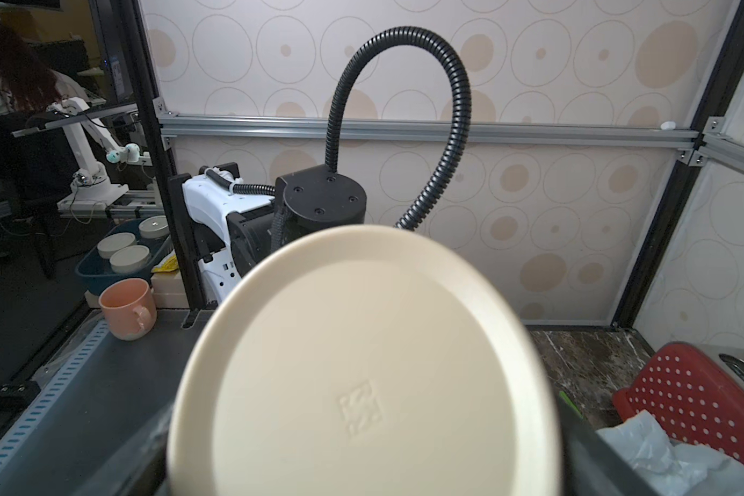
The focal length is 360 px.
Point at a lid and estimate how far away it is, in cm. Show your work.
Pixel: (367, 404)
Edge pixels: (183, 374), (544, 374)
Apparent size = 544 - 183 = 361 px
Real size ≈ 7.4 cm
Depth = focal length · real size / apparent size = 360 · 7.4 / 361 = 7.4 cm
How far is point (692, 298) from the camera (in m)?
0.72
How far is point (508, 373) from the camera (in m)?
0.07
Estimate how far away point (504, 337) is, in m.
0.08
